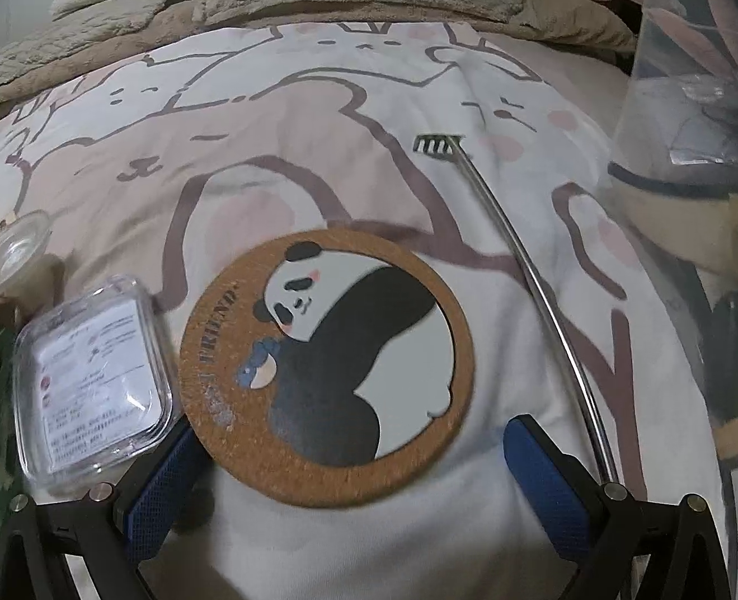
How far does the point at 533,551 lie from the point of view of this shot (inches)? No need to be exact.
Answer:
3
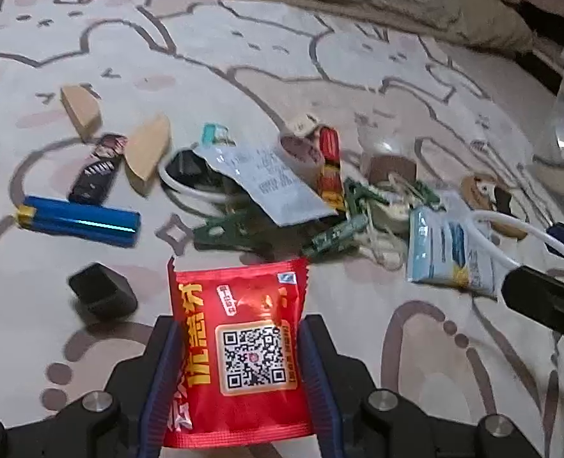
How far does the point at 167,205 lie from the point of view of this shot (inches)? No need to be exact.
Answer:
11
